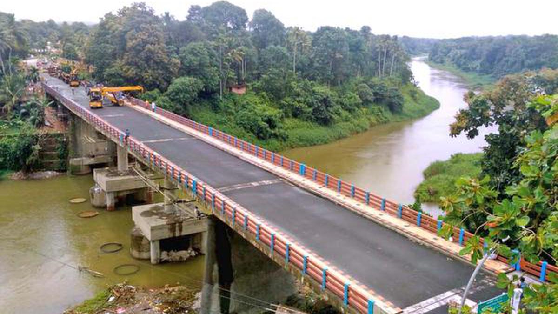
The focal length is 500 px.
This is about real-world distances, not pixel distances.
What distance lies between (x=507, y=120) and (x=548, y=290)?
82.4 feet

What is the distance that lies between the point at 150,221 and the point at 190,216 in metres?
2.12

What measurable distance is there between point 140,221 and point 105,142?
1860 cm

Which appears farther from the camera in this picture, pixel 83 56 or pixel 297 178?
pixel 83 56

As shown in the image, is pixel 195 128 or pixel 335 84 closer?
pixel 195 128

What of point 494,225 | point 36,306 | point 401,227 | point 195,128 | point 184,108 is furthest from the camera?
point 184,108

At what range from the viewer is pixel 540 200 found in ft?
18.4

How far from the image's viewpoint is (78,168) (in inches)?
1718

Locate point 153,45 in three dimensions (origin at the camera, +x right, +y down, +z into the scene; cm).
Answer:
(-1285, -1135, 5109)

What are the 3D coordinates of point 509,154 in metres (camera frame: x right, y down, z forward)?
(12.42, -0.13, 26.91)

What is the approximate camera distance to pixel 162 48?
5181 centimetres

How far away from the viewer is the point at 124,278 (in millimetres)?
24719

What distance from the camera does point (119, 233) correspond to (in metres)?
30.7

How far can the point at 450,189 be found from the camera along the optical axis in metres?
38.8

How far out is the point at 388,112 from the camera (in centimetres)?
7925

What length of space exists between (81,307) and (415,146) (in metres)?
45.4

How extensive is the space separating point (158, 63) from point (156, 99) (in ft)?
15.0

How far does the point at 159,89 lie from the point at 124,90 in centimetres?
957

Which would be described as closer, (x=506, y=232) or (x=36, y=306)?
(x=506, y=232)

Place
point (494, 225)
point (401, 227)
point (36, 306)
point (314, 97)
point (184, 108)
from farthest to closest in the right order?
point (314, 97)
point (184, 108)
point (36, 306)
point (401, 227)
point (494, 225)

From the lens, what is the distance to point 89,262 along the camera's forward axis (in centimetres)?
2639

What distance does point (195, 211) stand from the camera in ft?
89.0

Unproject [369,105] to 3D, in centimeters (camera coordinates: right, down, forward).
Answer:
(1396, -792, 7681)
